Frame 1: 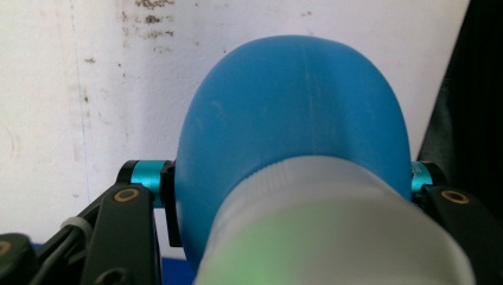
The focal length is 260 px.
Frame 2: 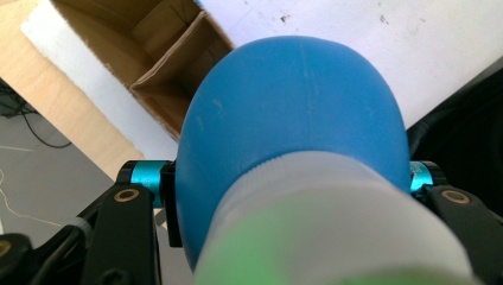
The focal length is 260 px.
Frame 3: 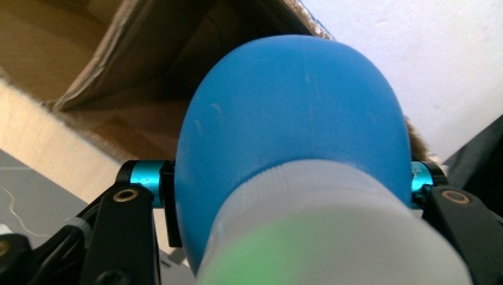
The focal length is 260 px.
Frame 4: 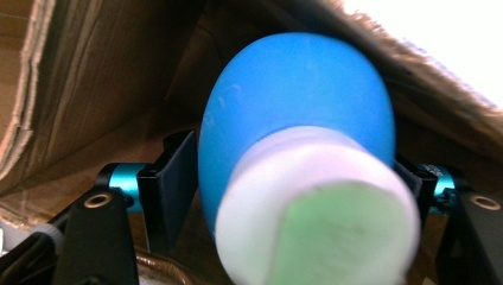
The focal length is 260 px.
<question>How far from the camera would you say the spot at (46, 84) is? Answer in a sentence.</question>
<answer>In camera coordinates, the spot at (46, 84) has a depth of 7.2 centimeters.</answer>
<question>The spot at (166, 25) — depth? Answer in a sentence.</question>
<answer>As far as I can tell, the spot at (166, 25) is 14.9 centimeters from the camera.</answer>
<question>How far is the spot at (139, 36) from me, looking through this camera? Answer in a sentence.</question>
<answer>The spot at (139, 36) has a depth from the camera of 11.9 centimeters.</answer>
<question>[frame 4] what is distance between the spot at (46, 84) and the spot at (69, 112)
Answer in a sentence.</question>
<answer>A straight line from the spot at (46, 84) to the spot at (69, 112) would be 2.0 centimeters long.</answer>
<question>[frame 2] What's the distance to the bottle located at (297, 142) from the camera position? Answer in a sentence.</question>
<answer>The bottle located at (297, 142) has a depth from the camera of 8.0 centimeters.</answer>
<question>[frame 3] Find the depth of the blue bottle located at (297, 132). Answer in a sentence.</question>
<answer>The distance from the camera to the blue bottle located at (297, 132) comes out to 8.0 centimeters.</answer>
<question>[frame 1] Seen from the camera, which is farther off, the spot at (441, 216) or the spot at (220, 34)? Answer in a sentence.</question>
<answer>As for the spot at (441, 216) and the spot at (220, 34), the farther away is the spot at (220, 34).</answer>
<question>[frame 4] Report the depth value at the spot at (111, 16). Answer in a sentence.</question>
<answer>The picture puts the spot at (111, 16) at a depth of 8.9 centimeters.</answer>
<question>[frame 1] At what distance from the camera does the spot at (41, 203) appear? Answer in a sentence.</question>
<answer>From the lens, the spot at (41, 203) is about 24.2 centimeters away.</answer>
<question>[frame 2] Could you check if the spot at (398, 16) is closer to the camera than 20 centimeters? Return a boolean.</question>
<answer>False</answer>
